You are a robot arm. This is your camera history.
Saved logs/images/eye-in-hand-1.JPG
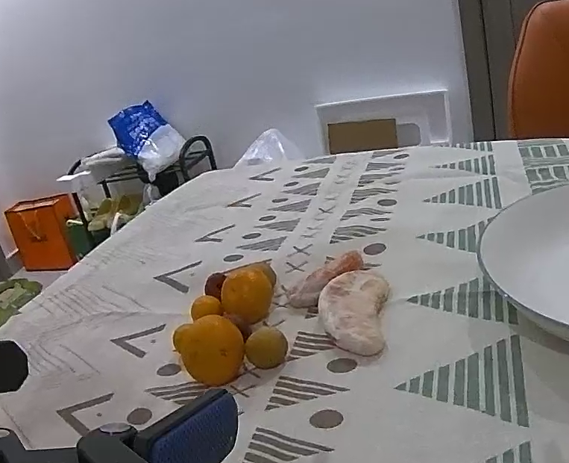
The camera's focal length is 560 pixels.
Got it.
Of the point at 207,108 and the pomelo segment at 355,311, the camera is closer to the pomelo segment at 355,311.
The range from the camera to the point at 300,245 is 48cm.
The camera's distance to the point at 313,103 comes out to 196cm.
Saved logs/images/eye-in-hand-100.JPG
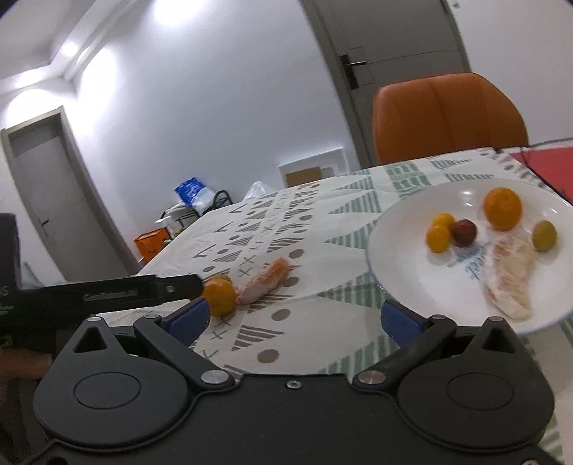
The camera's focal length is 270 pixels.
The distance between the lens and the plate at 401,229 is 24cm.
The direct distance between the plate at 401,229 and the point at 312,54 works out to 157cm.
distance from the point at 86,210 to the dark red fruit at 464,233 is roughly 299cm
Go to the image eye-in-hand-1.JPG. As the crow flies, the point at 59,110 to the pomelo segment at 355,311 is 238cm.
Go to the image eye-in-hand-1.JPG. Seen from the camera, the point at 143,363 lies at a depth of 39cm.
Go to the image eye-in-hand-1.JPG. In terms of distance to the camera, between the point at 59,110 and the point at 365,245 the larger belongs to the point at 59,110.
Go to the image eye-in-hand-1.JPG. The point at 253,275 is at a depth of 40cm.
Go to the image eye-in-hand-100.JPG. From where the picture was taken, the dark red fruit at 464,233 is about 20cm away.
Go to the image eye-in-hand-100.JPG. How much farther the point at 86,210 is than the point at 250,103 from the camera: 51cm.
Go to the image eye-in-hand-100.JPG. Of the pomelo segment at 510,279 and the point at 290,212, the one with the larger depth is the point at 290,212.
